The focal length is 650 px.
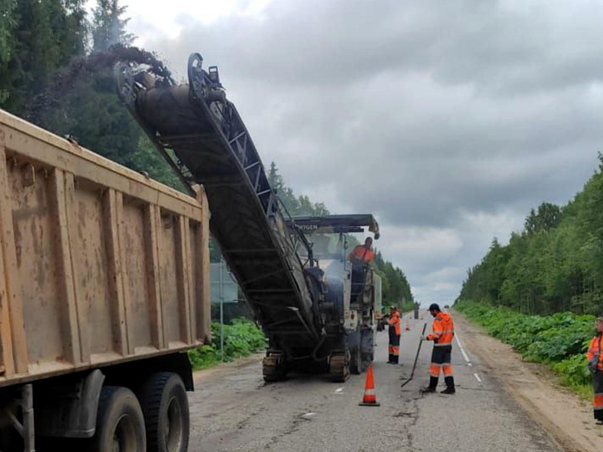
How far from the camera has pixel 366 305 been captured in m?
15.7

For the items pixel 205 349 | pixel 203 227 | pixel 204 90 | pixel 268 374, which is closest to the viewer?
pixel 203 227

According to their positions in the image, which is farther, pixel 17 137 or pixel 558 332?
pixel 558 332

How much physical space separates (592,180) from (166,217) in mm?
40868

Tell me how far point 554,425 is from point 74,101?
2309 centimetres

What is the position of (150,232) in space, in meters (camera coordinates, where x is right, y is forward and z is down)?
(-1.31, 5.71, 0.05)

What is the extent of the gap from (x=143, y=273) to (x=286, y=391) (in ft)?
23.5

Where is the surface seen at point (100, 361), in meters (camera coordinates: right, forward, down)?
(-1.43, 4.70, 0.97)

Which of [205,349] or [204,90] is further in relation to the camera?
[205,349]

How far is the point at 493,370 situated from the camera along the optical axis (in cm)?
1731

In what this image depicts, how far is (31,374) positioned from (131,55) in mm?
6317

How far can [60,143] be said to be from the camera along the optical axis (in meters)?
4.38

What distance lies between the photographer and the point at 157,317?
19.0 feet

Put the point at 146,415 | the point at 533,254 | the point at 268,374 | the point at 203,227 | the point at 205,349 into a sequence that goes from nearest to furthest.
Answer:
the point at 146,415
the point at 203,227
the point at 268,374
the point at 205,349
the point at 533,254

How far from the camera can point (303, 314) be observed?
12589 millimetres

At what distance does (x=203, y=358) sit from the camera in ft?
59.1

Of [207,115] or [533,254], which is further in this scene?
[533,254]

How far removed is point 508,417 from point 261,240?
495 cm

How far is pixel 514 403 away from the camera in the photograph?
37.0ft

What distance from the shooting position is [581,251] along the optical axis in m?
38.7

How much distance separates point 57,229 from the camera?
4.26 metres

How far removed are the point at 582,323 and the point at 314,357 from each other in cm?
960

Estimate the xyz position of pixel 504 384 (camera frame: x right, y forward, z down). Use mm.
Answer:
(4442, 14080, 3475)
